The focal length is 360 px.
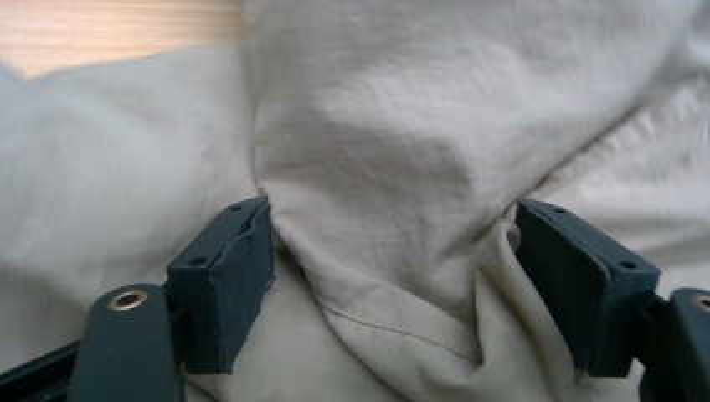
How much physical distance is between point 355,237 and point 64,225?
7.4cm

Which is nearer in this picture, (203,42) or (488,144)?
(488,144)

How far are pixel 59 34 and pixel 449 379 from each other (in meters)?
0.183

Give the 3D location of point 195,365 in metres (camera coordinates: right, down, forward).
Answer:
(-0.031, 0.032, 0.071)

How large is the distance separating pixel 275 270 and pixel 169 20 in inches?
5.17

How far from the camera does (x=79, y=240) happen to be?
90mm

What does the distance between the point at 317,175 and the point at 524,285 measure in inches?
2.50

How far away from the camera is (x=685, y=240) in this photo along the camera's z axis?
116mm

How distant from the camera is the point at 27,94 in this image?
4.02 inches

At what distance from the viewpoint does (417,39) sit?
107mm

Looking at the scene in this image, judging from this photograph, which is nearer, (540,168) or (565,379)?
(565,379)

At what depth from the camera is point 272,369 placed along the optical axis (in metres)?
0.085

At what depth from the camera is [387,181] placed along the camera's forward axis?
0.104m

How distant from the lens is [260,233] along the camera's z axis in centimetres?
8.9

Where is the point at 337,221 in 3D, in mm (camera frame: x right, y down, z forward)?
(-5, 6, 106)

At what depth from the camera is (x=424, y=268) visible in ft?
0.329

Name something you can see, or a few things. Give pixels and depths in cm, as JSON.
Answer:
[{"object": "stitched hem", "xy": [392, 327], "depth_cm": 9.1}]

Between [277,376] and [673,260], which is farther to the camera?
[673,260]
